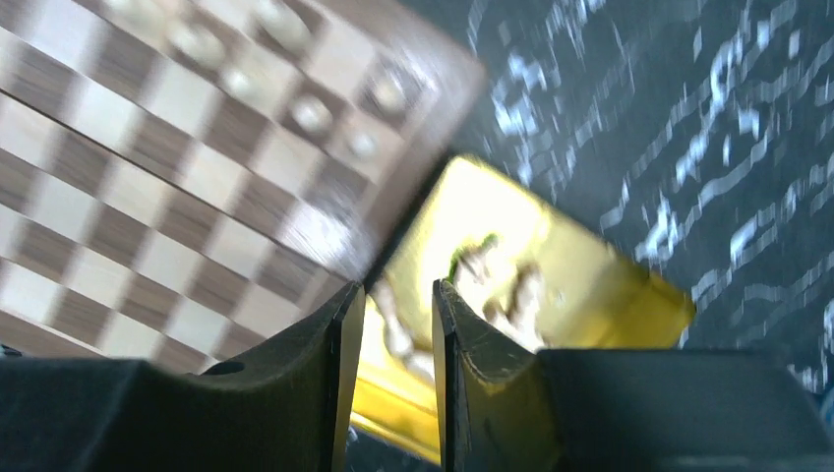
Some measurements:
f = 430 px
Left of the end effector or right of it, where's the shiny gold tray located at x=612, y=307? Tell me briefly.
Right!
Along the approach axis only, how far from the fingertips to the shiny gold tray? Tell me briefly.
Close to 6.8 cm.
